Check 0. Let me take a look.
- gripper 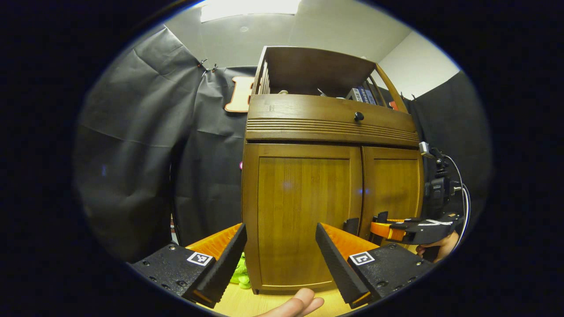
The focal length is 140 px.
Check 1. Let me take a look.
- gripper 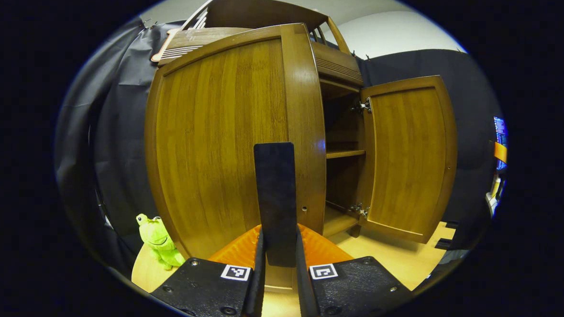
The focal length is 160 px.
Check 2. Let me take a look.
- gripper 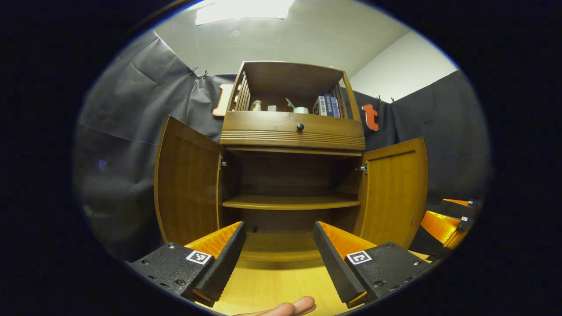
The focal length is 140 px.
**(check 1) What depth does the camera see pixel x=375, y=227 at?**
0.377 m

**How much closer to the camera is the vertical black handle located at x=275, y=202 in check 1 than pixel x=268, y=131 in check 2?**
0.342 m

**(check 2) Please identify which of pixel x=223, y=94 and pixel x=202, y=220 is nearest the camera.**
pixel x=202, y=220

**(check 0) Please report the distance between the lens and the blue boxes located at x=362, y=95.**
0.530 m

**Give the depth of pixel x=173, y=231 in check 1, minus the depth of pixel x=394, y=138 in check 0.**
-0.100 m

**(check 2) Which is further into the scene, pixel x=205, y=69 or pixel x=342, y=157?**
pixel x=205, y=69

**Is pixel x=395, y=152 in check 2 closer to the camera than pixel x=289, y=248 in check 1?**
no

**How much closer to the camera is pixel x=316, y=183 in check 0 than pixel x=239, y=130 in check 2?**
0.166 m

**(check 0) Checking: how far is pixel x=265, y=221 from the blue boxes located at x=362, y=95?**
0.713 m

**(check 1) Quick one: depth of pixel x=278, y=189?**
0.108 m

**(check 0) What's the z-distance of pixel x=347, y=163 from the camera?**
0.287 m

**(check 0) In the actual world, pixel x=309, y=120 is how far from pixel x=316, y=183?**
0.158 m

